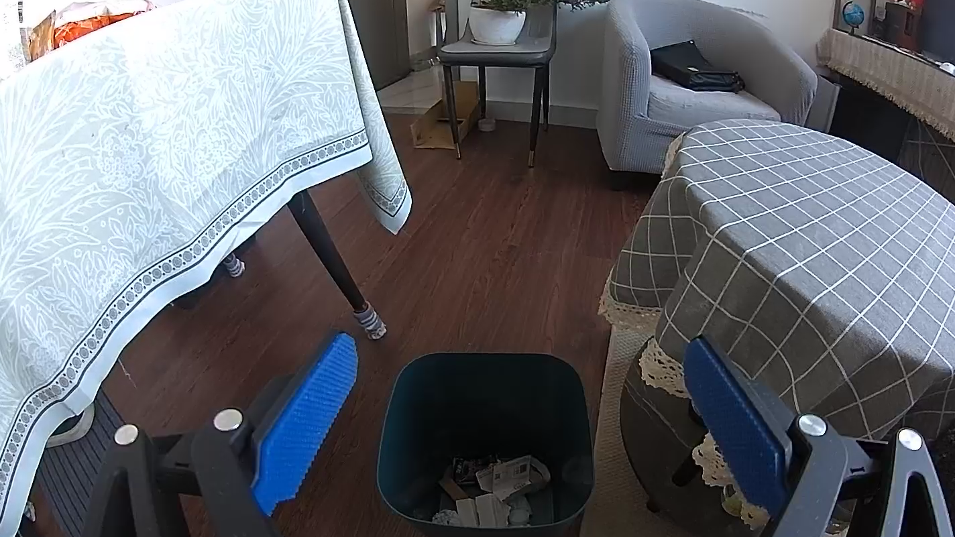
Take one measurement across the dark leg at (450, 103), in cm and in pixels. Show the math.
Physical size: about 34.9 cm
Opposite edges: (446, 65), (456, 153)
Size in pixels = sqrt((456 - 446)^2 + (153 - 65)^2) = 89 px
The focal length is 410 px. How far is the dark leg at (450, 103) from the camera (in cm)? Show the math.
Distance from the camera = focal length * physical size / size in pixels = 410 * 34.9 / 89 = 160.8 cm
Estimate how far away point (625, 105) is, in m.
1.18
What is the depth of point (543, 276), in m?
1.04
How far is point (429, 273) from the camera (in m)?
1.04
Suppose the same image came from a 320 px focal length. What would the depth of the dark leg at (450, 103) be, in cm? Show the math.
Distance from the camera = focal length * physical size / size in pixels = 320 * 34.9 / 89 = 125.5 cm
